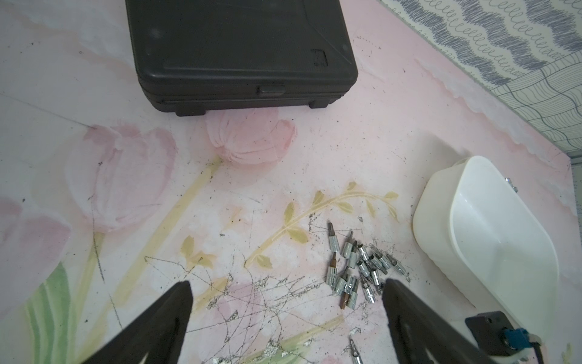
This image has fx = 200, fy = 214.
side shift to align with the black tool case at (221, 53) - Left: 5.9 cm.
forward distance from the jaw tips along the tool axis to the black tool case at (221, 53) - 14.9 cm.
